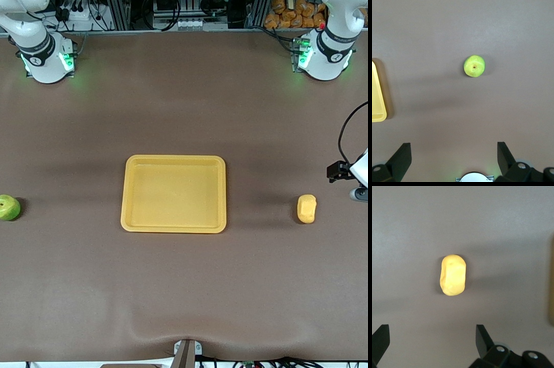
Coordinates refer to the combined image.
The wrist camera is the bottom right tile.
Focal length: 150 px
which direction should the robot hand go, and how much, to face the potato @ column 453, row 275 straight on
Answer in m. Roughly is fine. I'd say 0.03 m right and 0.06 m up.
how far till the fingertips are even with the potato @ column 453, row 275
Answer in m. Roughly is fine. 0.15 m in the pointing direction.
